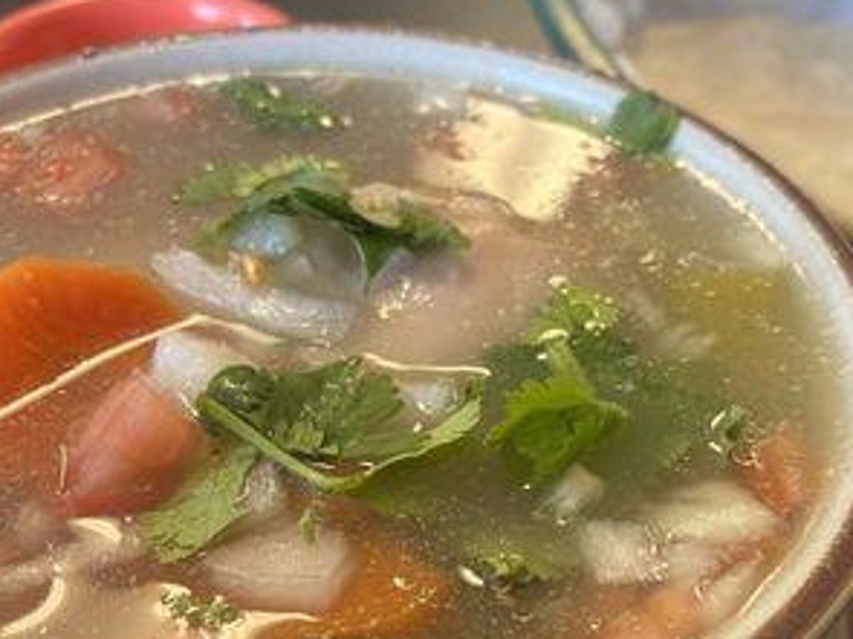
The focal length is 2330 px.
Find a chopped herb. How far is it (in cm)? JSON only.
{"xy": [328, 420], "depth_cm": 30.7}
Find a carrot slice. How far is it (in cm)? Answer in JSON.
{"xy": [36, 354], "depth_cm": 31.5}
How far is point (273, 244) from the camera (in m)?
0.335
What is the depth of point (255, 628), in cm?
28.9
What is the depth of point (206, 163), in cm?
35.3
